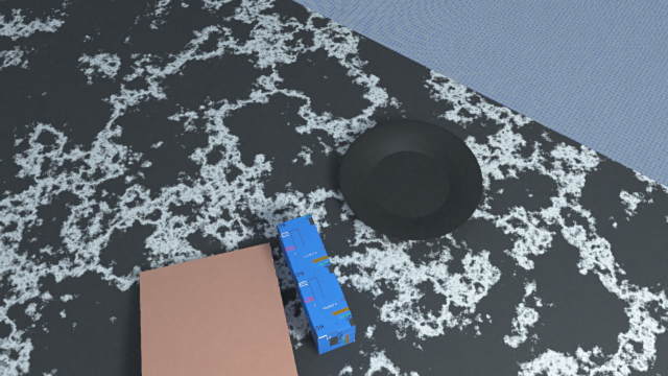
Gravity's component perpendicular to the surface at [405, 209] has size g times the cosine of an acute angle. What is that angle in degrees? 0
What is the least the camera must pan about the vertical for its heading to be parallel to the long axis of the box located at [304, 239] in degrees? 19
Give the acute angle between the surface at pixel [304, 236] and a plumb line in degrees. 90
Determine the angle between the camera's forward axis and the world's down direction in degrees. 32
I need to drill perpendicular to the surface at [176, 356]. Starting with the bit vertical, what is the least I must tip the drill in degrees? 10
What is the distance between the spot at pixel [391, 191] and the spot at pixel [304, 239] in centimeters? 13
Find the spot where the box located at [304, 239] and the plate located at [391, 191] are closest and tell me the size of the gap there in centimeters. 5
